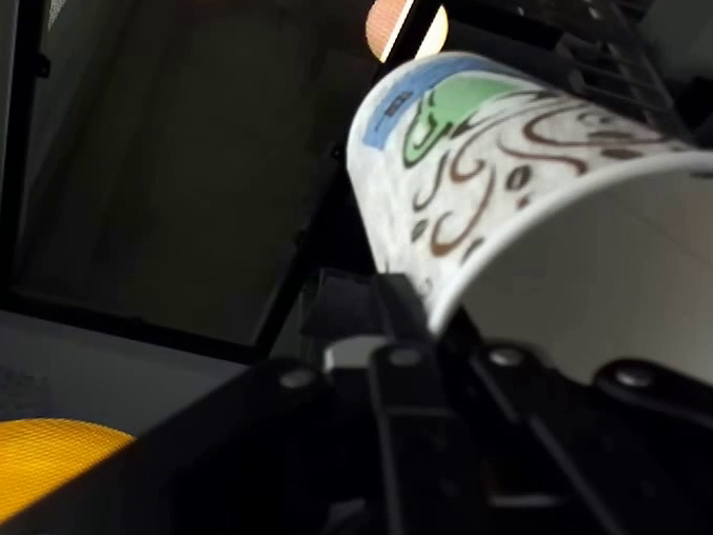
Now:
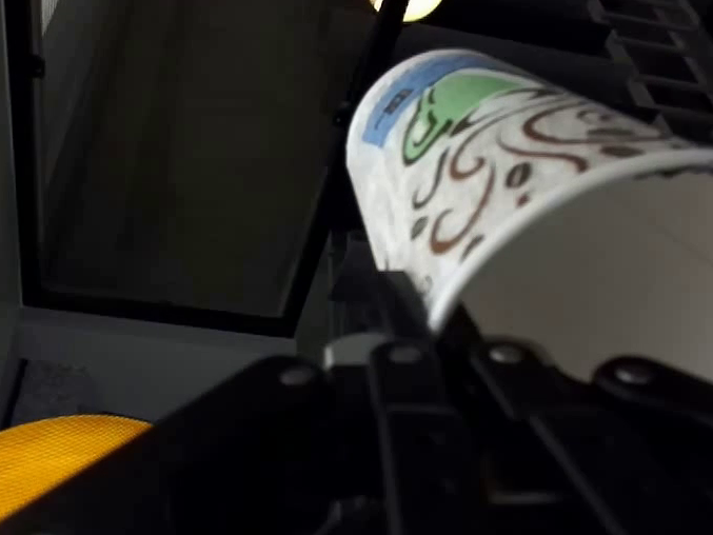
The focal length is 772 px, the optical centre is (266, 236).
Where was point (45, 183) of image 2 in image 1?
[31, 186]
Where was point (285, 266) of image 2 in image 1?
[263, 295]
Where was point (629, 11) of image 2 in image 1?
[607, 86]
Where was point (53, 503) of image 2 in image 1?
on the gripper
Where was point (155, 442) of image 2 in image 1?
on the gripper
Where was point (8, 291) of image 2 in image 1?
out of view
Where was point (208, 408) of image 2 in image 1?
on the gripper
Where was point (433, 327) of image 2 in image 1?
on the gripper
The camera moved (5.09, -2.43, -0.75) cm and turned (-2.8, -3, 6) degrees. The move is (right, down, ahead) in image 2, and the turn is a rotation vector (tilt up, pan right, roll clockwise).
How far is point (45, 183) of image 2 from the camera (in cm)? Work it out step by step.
In image 1: (31, 186)
Lens distortion: small
Corrected for the turn = (31, 186) rotated by (2.8, 3, -6) degrees = (68, 172)
Disparity in x = 68 - 45 = 23 px
Pixels from centre = 68 - 266 = -198 px
Depth = (focal length * move right - pixels from centre * move ahead) / disparity = (772 * 5.09 - (-198) * (-0.75)) / 23 = (3929.48 - 148.5) / 23 = 3780.98 / 23 = 164.4 cm
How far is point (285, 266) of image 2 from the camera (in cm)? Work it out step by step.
In image 1: (263, 295)
Lens distortion: small
Corrected for the turn = (263, 295) rotated by (2.8, 3, -6) degrees = (308, 255)
Disparity in x = 308 - 285 = 23 px
Pixels from centre = 308 - 266 = 42 px
Depth = (focal length * move right - pixels from centre * move ahead) / disparity = (772 * 5.09 - 42 * (-0.75)) / 23 = (3929.48 - (-31.5)) / 23 = 3960.98 / 23 = 172.2 cm
